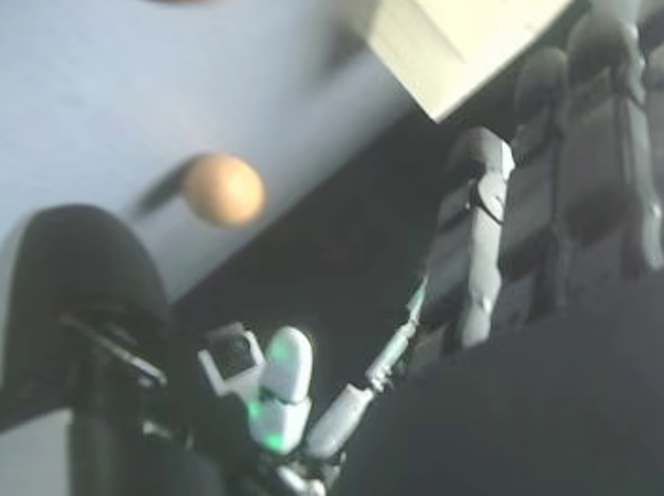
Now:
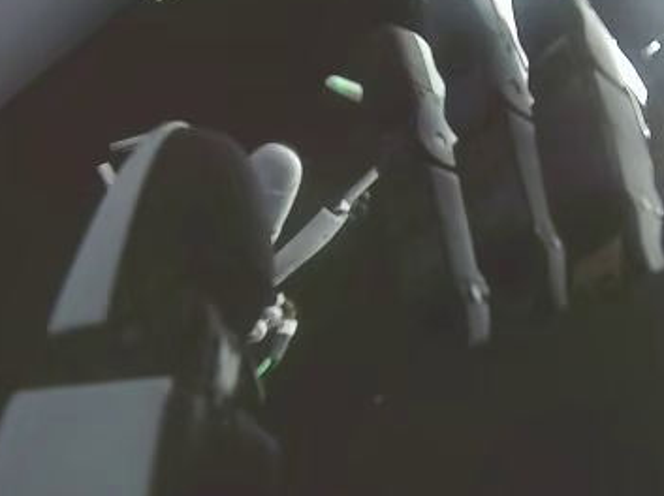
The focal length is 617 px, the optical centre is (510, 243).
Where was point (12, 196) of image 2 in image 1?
[299, 272]
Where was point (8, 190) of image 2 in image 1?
[297, 267]
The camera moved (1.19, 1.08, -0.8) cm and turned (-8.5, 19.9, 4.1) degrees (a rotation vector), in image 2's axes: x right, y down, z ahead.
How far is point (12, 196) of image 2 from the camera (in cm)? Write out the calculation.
Same point in image 1: (299, 272)
Lens distortion: small
With the camera's turn undone = (299, 272) rotated by (8.5, -19.9, -4.1) degrees = (13, 203)
Disparity in y = 203 - 196 = 7 px, too small to triangulate
Estimated depth ≈ 78.8 cm
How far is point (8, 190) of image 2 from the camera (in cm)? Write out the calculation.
Same point in image 1: (297, 267)
Lens distortion: small
With the camera's turn undone = (297, 267) rotated by (8.5, -19.9, -4.1) degrees = (9, 197)
Disparity in y = 197 - 190 = 7 px, too small to triangulate
Estimated depth ≈ 78.6 cm
